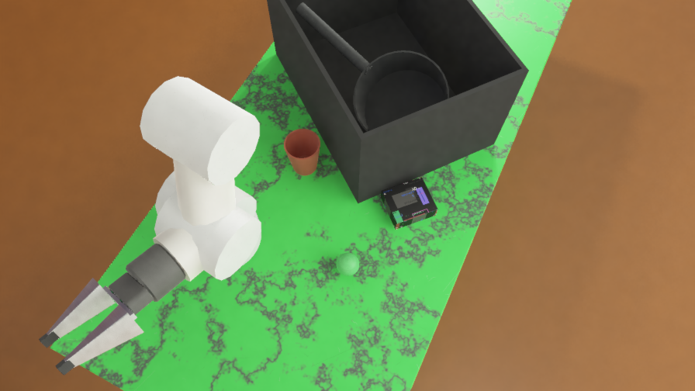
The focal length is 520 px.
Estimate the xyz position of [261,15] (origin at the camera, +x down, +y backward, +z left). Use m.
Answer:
(-0.740, -2.145, 0.352)

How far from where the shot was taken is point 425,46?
112.0 cm

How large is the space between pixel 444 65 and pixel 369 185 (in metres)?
0.33

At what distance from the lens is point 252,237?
31.39 inches

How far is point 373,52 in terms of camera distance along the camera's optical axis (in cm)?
113.1

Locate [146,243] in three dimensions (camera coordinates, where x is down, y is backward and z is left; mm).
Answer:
(87, -935, 360)

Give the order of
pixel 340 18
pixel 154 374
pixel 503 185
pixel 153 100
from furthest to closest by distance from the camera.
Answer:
1. pixel 503 185
2. pixel 340 18
3. pixel 154 374
4. pixel 153 100

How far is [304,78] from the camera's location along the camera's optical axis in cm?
96.8

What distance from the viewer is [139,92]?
1.97 metres

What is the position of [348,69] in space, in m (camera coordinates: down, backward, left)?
(-0.268, -1.110, -0.002)

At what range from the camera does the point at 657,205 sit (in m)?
1.76

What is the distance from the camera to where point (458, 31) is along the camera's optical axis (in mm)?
972

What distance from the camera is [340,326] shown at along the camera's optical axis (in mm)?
870

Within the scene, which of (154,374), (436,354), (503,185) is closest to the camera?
(154,374)

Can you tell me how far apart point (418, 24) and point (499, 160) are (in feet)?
1.12

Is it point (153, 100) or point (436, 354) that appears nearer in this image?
point (153, 100)

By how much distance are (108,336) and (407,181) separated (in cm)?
56.8

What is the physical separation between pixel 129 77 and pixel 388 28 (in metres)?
1.25

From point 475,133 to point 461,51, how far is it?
167mm

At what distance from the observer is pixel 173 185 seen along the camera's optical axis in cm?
79.3

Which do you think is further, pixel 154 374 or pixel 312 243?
pixel 312 243

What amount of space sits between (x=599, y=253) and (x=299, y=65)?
1.23 meters
